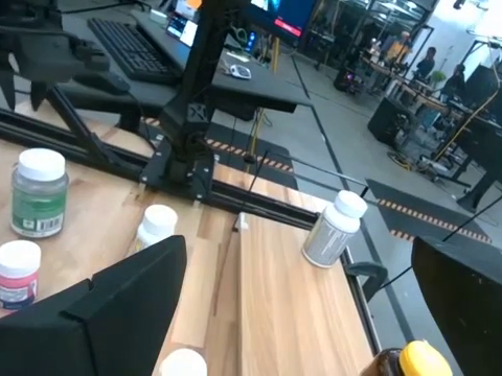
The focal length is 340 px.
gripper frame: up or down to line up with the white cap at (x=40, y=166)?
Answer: The gripper should go down.
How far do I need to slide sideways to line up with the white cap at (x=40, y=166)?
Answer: Around 29.7 cm to the left.
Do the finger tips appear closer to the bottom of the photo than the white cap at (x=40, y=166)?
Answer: Yes.
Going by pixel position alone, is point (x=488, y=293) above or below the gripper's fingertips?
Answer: In the photo, point (x=488, y=293) is below the gripper's fingertips.
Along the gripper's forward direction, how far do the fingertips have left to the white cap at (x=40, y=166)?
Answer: Estimated 30.4 cm.
